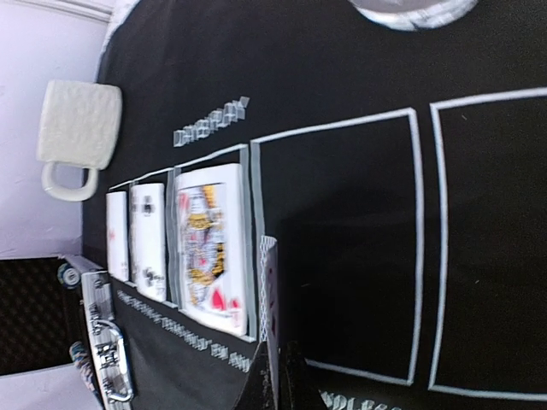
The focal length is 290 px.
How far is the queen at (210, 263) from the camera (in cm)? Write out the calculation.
Physical span ≈ 8.8 cm
Edges: (208, 166), (213, 328)
Apparent span = √((213 - 208)² + (328 - 166)²) = 162 px
Depth = focal length × physical span / apparent span = 290 × 8.8 / 162 = 15.8 cm
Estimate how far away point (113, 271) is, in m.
0.269
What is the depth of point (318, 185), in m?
0.110
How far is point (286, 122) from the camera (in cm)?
12.1
